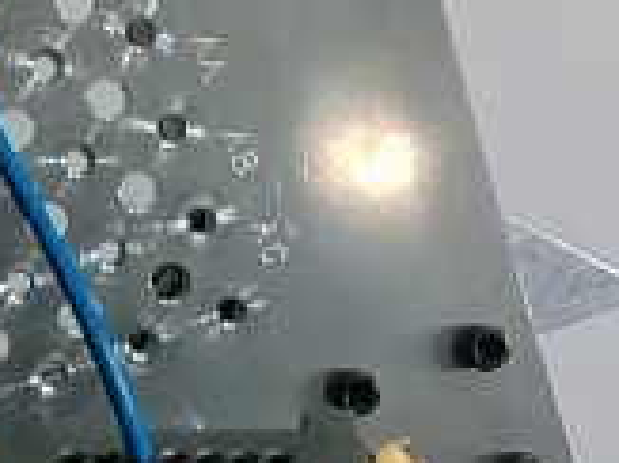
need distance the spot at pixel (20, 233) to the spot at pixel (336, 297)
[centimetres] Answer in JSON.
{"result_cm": 7}

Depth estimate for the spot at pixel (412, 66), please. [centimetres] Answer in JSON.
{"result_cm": 25}

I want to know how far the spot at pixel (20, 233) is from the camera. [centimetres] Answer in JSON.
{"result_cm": 23}

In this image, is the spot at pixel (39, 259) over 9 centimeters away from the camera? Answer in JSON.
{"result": true}

